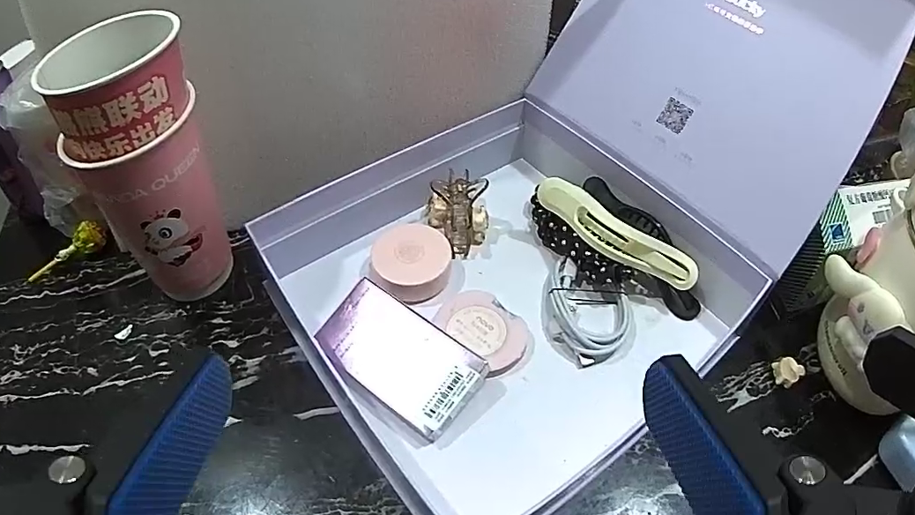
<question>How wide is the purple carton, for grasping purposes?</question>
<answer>Looks like 5.1 centimeters.</answer>
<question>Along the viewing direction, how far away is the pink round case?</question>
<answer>Depth: 32.8 centimeters.</answer>
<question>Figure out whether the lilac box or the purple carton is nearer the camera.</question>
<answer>The purple carton sits closer.</answer>
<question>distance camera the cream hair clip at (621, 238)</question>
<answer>The depth is 31.2 centimeters.</answer>
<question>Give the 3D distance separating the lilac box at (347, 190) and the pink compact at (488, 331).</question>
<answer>Looks like 12.4 centimeters.</answer>
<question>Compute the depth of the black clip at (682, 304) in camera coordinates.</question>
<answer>Roughly 31.3 centimeters.</answer>
